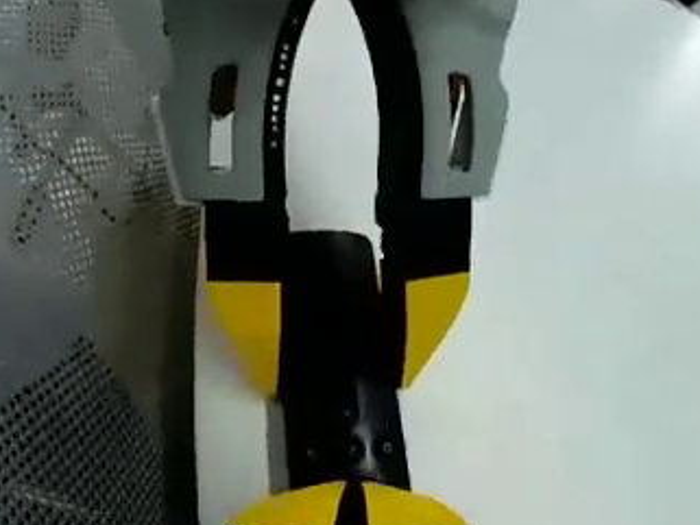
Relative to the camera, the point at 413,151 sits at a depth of 4.8 inches.
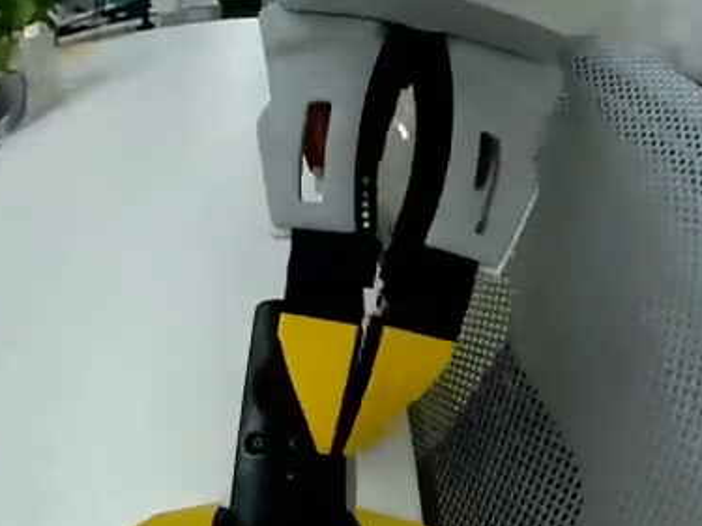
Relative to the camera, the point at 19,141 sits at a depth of 13.7 inches.
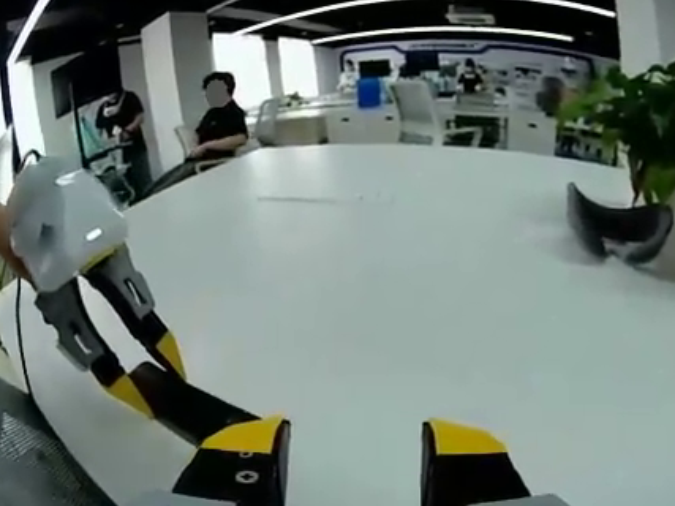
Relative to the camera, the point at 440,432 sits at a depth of 3.6 inches.
